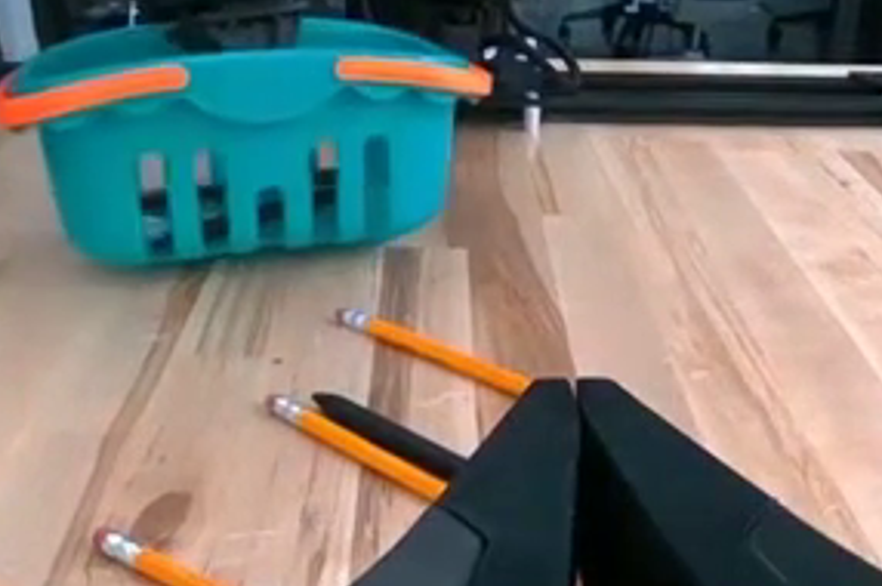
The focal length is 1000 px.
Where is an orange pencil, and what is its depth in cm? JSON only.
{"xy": [362, 322], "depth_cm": 46.5}
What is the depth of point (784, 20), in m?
3.398
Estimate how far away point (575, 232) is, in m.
0.568
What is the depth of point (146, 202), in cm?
46.5
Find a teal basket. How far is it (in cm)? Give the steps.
Pixel: (239, 152)
Endpoints: (46, 148), (452, 134)
Apparent span = sqrt((452 - 46)^2 + (148 - 134)^2) = 406 px
True span: about 19.1 cm
Depth = focal length * true span / apparent span = 1000 * 19.1 / 406 = 47.0 cm
